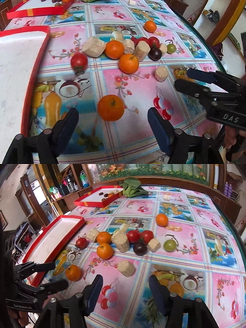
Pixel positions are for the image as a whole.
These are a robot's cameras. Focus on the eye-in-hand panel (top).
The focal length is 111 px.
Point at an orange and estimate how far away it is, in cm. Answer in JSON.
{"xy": [110, 107], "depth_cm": 13.0}
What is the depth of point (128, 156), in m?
0.12
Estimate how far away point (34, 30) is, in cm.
19.1
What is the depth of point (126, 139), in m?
0.14
